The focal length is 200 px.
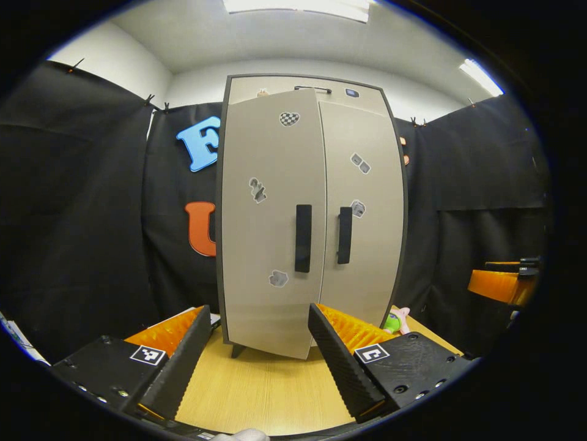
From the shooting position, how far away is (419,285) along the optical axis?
108.5cm

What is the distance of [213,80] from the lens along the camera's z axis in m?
1.21

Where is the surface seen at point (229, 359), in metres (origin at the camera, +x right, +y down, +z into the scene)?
(-0.192, 0.539, 0.478)

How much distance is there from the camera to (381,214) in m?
0.46

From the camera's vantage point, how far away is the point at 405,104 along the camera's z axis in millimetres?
1143

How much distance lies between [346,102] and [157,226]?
1076mm

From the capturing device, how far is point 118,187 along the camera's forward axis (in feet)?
2.10

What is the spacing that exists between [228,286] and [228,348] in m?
0.36

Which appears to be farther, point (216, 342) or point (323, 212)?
point (216, 342)

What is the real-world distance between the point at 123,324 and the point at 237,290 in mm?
818

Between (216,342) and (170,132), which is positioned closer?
(216,342)

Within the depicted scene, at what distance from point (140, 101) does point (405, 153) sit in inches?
64.84

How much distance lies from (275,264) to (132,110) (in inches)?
45.38

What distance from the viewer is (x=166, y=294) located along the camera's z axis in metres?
0.89

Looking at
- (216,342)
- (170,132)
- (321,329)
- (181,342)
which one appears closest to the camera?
(181,342)

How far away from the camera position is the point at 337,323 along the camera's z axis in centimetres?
11.5

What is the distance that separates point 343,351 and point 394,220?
468 mm

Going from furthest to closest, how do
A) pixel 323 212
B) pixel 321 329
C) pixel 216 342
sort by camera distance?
pixel 216 342 → pixel 323 212 → pixel 321 329

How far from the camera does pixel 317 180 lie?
1.277 ft

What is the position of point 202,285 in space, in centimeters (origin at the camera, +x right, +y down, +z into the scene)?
(-49.0, 41.4, 94.0)

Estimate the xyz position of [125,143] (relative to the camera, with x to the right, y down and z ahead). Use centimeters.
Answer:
(-82.6, -46.1, 64.1)

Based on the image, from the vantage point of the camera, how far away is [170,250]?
35.05 inches

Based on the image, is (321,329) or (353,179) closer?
(321,329)
